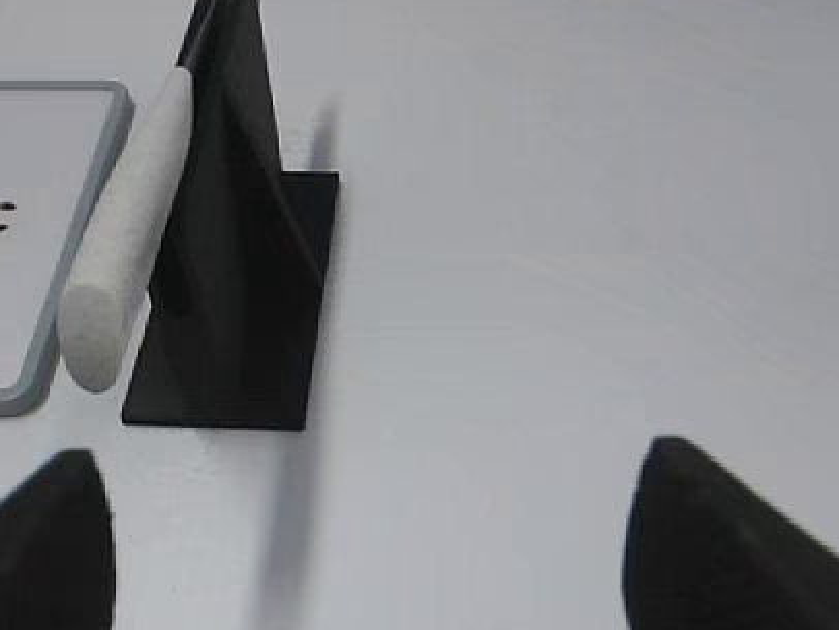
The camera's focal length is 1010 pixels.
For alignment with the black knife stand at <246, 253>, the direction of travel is left.
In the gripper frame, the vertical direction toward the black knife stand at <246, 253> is down.
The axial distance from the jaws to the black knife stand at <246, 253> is 12 inches.
